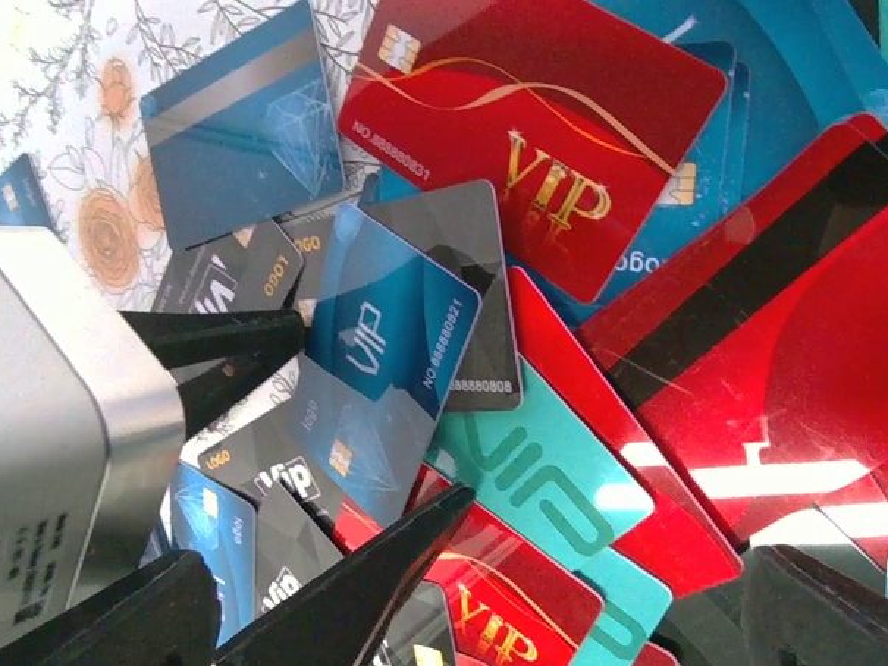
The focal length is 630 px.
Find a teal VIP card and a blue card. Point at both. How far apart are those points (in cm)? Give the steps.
Teal VIP card: pixel (524, 454), depth ≈ 15.9 cm
Blue card: pixel (239, 128), depth ≈ 19.4 cm
Difference in the image plane ≈ 12.8 cm
Depth difference = 19.4 - 15.9 = 3.5 cm
Distance = √(difference in the image plane² + depth difference²) = √(12.8² + 3.5²) = 13.3 cm
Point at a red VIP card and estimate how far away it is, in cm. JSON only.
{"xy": [504, 94], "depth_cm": 14.3}
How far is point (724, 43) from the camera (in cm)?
11.9
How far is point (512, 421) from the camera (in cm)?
15.9
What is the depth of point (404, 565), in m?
0.138
